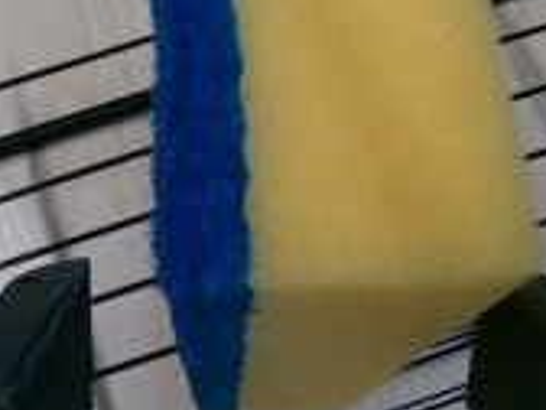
[request] Find the distance between the sponge near (339,112) and the camera.
(A) 7 centimetres
(B) 3 centimetres
(C) 10 centimetres
(D) 5 centimetres
[reply] A
[request] From where this photo was taken, how far away is the spot at pixel (443,248)?
(A) 6 centimetres
(B) 3 centimetres
[reply] A
[request] If I'm looking through this camera, how far away is the spot at pixel (209,40)?
(A) 11 centimetres
(B) 7 centimetres
[reply] B
[request] Roughly how far is the sponge near (339,112) from the spot at pixel (167,252) in the actual scene?
(A) 4 centimetres
(B) 6 centimetres
(C) 2 centimetres
[reply] C
[request] What's the distance from my viewpoint to the spot at pixel (167,252)?
(A) 6 centimetres
(B) 4 centimetres
[reply] A
[request] Is it the case that the spot at pixel (427,115) is closer to the camera than the spot at pixel (125,190)?
(A) No
(B) Yes
[reply] B
[request] farther from camera: the spot at pixel (34,14) or the spot at pixel (440,310)?
(A) the spot at pixel (440,310)
(B) the spot at pixel (34,14)
[reply] B
